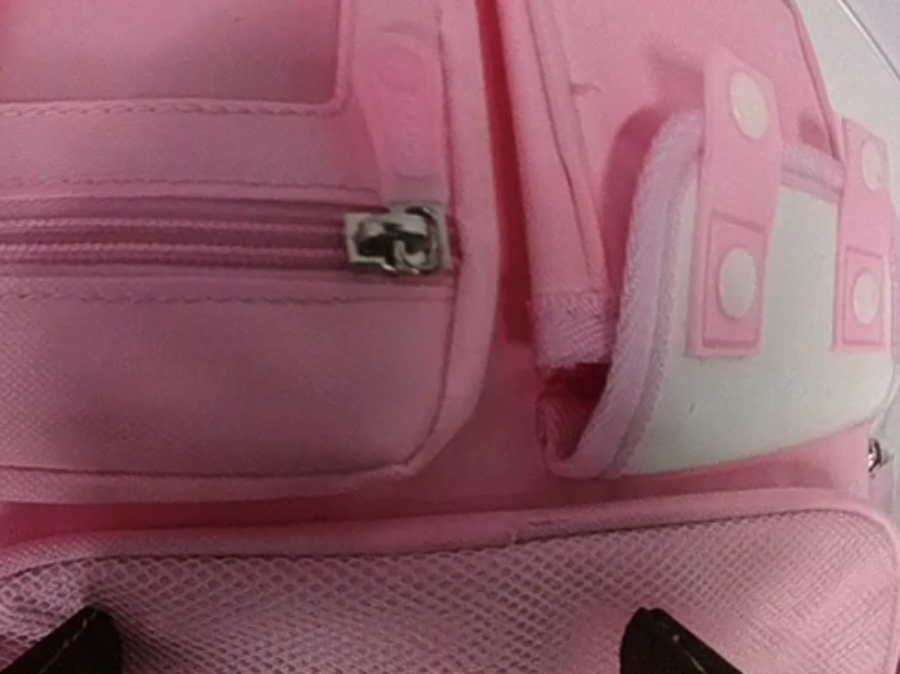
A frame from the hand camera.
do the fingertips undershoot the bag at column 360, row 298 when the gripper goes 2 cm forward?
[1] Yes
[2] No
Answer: 1
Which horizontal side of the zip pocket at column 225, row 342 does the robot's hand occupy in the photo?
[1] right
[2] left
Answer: 1
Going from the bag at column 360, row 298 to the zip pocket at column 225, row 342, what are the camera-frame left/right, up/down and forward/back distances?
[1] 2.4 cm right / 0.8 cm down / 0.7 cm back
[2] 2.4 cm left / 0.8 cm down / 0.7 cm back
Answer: 2
